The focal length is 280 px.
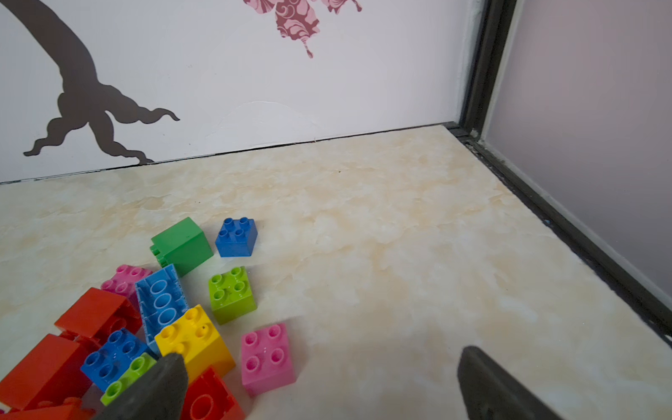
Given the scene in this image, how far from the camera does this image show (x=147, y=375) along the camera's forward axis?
7.9 centimetres

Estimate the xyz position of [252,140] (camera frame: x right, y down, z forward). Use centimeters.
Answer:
(-14.5, -11.2, 48.4)

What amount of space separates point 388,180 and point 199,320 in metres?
0.26

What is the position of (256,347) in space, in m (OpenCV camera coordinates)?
(-0.056, 0.088, 0.195)

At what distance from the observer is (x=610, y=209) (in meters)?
0.31

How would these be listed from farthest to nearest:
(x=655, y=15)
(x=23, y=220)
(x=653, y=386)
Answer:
(x=23, y=220) → (x=655, y=15) → (x=653, y=386)

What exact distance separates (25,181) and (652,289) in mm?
783

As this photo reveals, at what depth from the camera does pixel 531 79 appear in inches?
15.40

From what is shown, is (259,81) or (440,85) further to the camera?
(440,85)

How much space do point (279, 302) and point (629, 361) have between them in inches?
9.66

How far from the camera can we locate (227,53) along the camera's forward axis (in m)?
0.41

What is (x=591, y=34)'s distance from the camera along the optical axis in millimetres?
306

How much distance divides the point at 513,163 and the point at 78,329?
53.9 centimetres

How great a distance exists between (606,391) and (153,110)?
0.58 meters

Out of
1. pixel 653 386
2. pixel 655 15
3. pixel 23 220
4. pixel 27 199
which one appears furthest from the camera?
pixel 27 199

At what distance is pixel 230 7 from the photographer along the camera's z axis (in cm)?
38.6

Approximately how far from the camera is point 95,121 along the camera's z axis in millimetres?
428

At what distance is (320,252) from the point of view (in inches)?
11.04

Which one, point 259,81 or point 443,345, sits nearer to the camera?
point 443,345

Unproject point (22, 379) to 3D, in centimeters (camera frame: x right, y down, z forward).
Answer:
(-20.5, 10.4, 17.7)

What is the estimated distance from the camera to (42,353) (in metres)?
0.19

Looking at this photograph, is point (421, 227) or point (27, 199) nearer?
point (421, 227)

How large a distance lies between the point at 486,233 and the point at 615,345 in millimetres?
113
